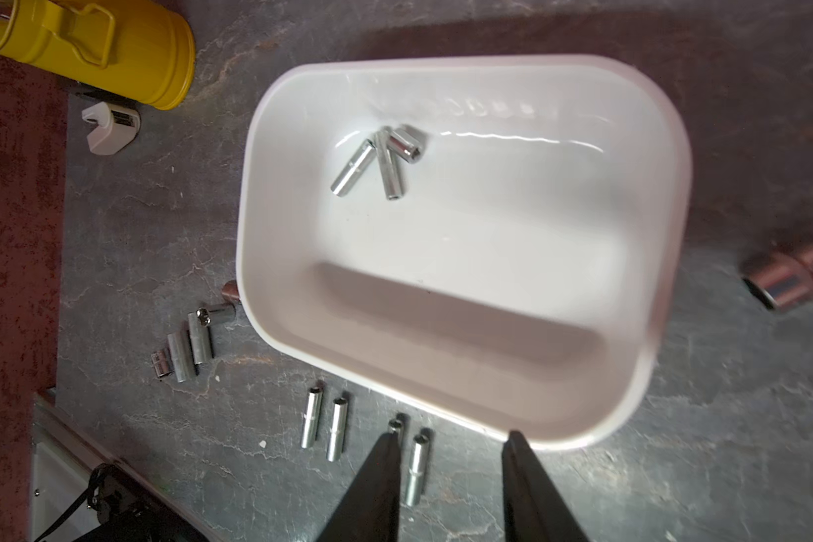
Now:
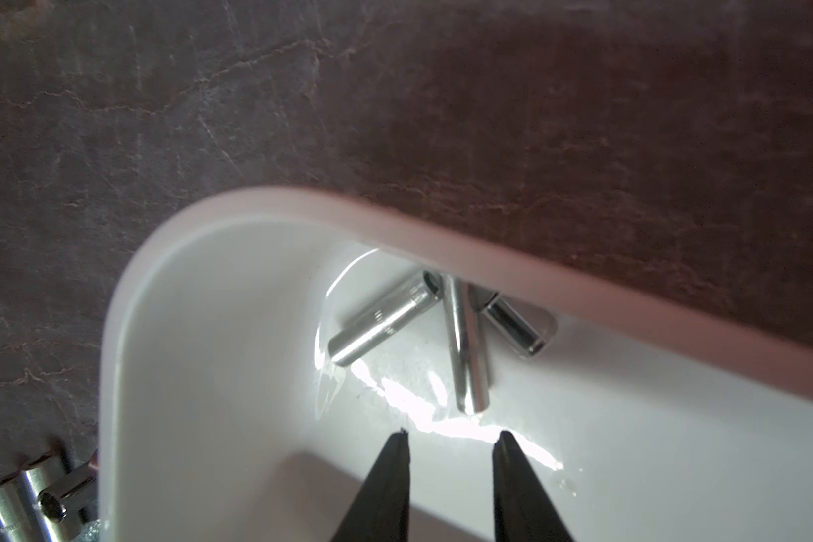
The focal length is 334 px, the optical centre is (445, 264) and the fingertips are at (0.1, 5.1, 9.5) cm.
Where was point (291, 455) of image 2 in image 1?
[318, 262]
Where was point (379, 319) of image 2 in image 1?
[352, 165]
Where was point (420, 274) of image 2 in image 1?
[367, 140]
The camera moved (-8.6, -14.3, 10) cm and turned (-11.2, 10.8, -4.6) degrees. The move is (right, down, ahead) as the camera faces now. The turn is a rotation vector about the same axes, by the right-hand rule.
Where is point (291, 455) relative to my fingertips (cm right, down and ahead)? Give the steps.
Match in image 1: (318, 262)
Lens distortion: small
Corrected for the turn = (318, 262) rotated by (11.2, -10.8, 4.6) degrees = (238, 178)
Disparity in y = 178 − 455 = -277 px
Pixels from centre = 178 − 264 = -86 px
Depth = (focal length × move down − pixels from centre × move ahead) ÷ disparity = (334 × (-14.3) − (-86) × 10) ÷ (-277) = (-4776.2 − (-860)) ÷ (-277) = -3916.2 ÷ (-277) = 14.1 cm
Right of the camera ≈ -6.6 cm
Down from the camera ≈ 7.5 cm
From the fingertips = (right, down, depth) − fingertips = (-6.6, 7.5, 14.1) − (0.1, 5.1, 9.5) = (-6.7, 2.4, 4.6) cm
Would closing now pinch that exact spot? no
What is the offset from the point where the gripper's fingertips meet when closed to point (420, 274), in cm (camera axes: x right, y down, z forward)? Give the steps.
Match in image 1: (367, 140)
Lens distortion: small, but non-square pixels can throw off triangulation
Depth by eye ≈ 11.7 cm
Right of the camera = (x − centre x) × depth ÷ focal length = (420 − 445) × 11.7 ÷ 334 = -0.9 cm
Down from the camera = (y − centre y) × depth ÷ focal length = (274 − 264) × 11.7 ÷ 334 = 0.4 cm
From the fingertips = (right, down, depth) − fingertips = (-0.9, 0.4, 11.7) − (0.1, 5.1, 9.5) = (-1.0, -4.7, 2.2) cm
Would closing now pinch that exact spot? no
